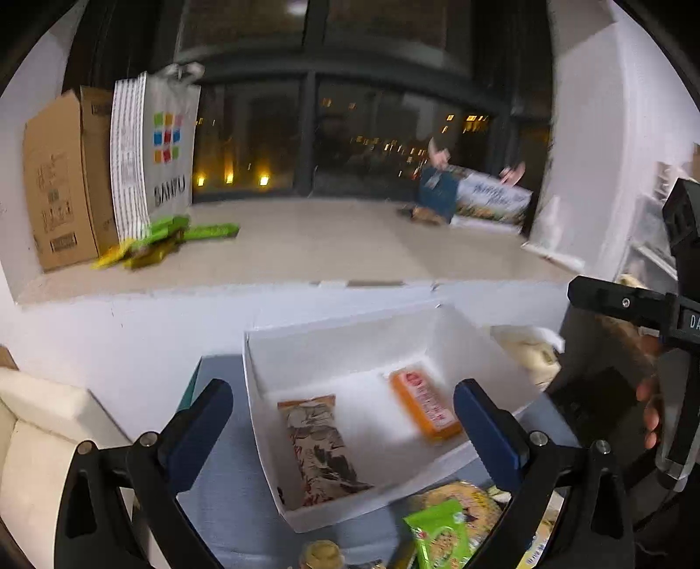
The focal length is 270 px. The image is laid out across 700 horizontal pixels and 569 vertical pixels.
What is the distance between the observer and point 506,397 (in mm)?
278

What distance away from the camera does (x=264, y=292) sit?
1.181 feet

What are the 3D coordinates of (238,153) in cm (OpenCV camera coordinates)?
(-33.6, -47.2, 70.7)

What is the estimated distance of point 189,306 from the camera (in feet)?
1.14

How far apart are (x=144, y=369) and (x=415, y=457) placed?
1.581 ft

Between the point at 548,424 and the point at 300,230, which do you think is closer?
the point at 548,424

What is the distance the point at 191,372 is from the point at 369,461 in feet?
1.10

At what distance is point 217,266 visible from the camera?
39.2 cm

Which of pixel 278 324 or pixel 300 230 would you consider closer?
pixel 278 324

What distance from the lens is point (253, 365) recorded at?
314mm

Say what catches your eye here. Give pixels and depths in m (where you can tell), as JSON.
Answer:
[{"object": "white open box", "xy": [332, 341], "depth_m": 0.337}, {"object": "cardboard box", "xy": [61, 179]}, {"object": "yellow round pack", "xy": [470, 499], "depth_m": 0.218}, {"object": "brown patterned snack pack", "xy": [316, 442], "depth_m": 0.247}, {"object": "green bag", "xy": [440, 536]}, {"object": "orange snack pack", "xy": [425, 402], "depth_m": 0.342}]

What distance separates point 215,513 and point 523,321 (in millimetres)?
654

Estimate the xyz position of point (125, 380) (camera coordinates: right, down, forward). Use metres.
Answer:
(-0.453, 0.159, 0.401)

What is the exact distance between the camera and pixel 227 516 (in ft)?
0.66

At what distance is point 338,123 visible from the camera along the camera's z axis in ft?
2.32

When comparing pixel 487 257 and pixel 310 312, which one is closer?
pixel 310 312

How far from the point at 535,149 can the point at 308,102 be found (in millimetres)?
783

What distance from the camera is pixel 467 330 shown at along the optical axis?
13.45 inches
